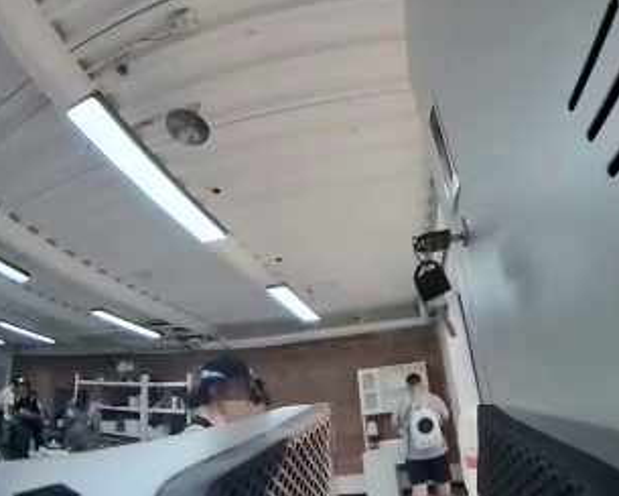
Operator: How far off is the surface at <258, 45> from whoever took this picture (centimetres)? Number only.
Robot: 134.9
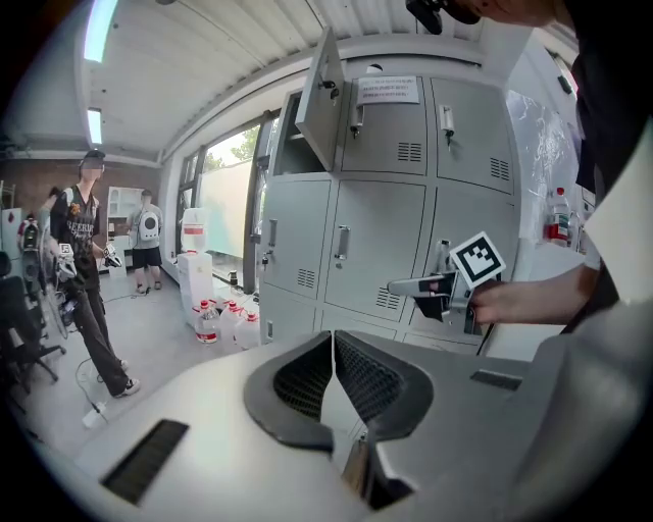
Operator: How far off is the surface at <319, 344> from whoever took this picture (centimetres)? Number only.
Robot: 9.1
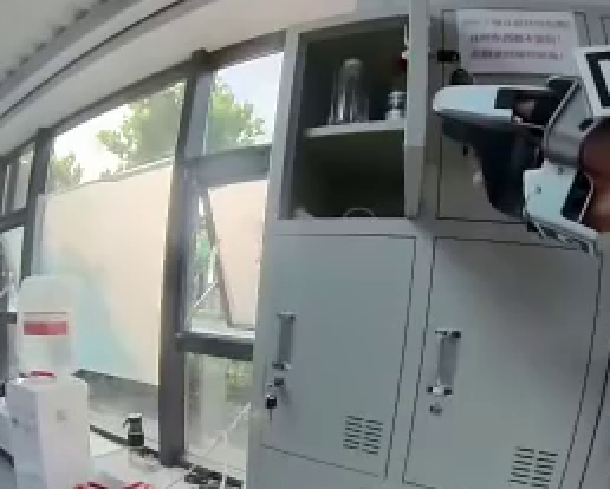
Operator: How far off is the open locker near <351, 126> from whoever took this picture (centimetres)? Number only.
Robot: 70.1
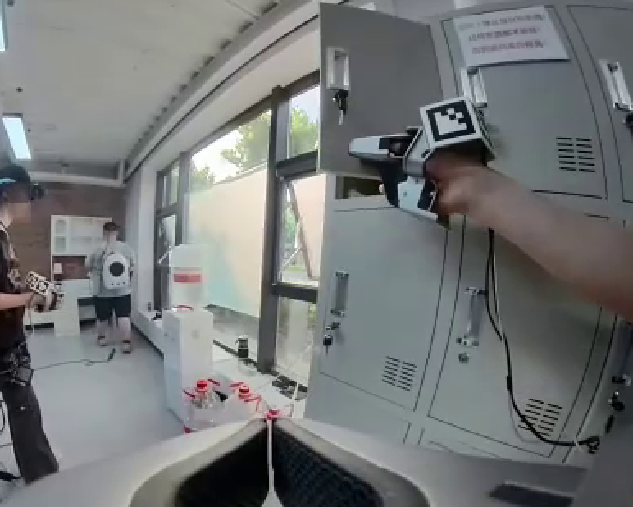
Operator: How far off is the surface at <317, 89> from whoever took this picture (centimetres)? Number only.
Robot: 173.3
